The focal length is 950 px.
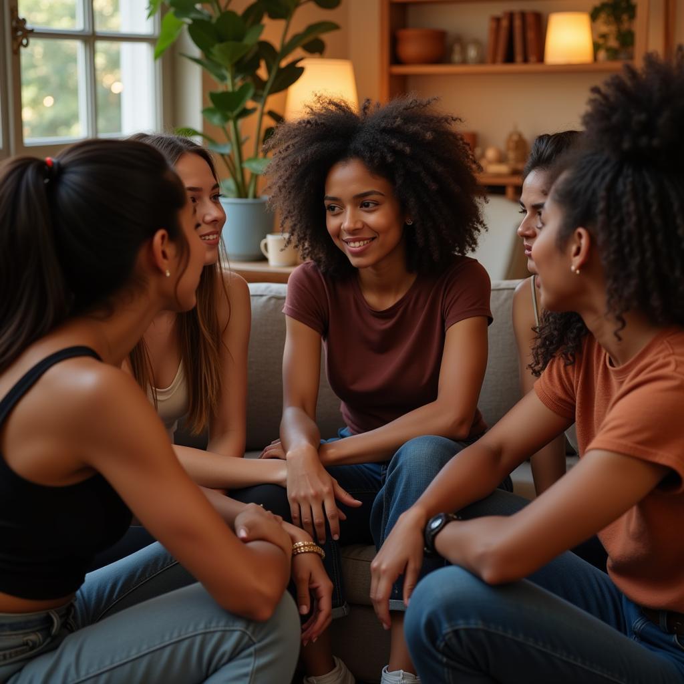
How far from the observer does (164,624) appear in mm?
1257

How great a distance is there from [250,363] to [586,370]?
1.08 metres

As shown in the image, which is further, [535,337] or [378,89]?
[378,89]

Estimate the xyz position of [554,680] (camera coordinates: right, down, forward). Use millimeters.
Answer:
(276, 441, 1237)

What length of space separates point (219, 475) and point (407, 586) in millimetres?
466

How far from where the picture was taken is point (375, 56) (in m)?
4.99

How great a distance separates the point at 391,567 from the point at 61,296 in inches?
25.5

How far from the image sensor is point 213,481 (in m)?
1.79

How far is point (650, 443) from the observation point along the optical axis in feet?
3.89

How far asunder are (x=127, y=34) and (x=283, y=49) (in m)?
0.63

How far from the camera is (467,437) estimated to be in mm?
1932

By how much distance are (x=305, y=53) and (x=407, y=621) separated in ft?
12.5

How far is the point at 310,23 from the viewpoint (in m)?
4.61

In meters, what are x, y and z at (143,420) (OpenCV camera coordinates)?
(-0.24, 0.10, 1.16)

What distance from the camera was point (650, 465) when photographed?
1195mm

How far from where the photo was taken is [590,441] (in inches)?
58.9

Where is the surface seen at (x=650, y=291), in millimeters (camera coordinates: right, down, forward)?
(402, -66, 1238)

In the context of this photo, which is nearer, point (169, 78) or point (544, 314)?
point (544, 314)

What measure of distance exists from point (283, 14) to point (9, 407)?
9.31 ft

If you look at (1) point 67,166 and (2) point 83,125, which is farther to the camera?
(2) point 83,125

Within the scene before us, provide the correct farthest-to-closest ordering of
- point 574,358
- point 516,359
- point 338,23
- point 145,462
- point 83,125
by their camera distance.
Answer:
point 338,23, point 83,125, point 516,359, point 574,358, point 145,462

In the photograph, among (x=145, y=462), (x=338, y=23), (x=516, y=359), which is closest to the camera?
(x=145, y=462)

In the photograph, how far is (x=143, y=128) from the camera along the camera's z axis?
396cm
